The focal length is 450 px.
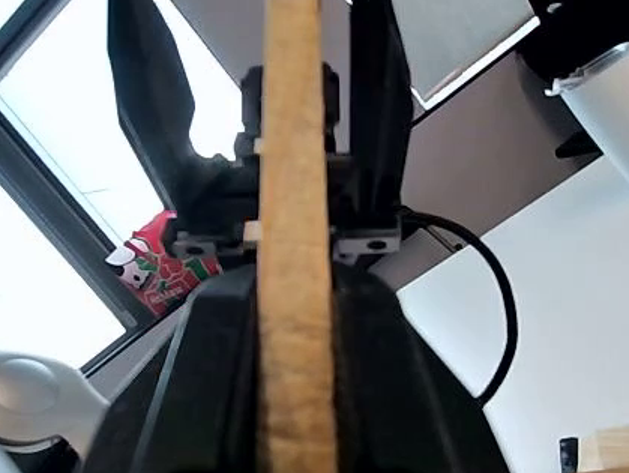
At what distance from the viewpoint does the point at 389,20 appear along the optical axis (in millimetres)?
113

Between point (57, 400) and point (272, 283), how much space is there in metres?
0.318

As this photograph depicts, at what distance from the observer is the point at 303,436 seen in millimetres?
68

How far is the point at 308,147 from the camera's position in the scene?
0.291 feet

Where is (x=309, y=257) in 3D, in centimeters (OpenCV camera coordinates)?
(-0.1, 0.4, 7.7)

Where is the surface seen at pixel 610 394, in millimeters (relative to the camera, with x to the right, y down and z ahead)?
(231, 125, 370)

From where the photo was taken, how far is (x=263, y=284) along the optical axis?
0.243 ft

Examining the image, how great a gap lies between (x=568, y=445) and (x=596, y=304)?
18.7cm

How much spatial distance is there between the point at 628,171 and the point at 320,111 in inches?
25.19

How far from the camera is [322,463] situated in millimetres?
67

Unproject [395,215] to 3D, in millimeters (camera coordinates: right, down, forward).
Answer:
(25, -6, 142)

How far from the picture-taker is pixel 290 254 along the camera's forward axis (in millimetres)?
77

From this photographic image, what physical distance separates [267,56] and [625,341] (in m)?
0.436

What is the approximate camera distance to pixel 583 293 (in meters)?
0.509

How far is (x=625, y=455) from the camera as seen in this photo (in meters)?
0.303

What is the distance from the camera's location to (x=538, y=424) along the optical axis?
39.0cm
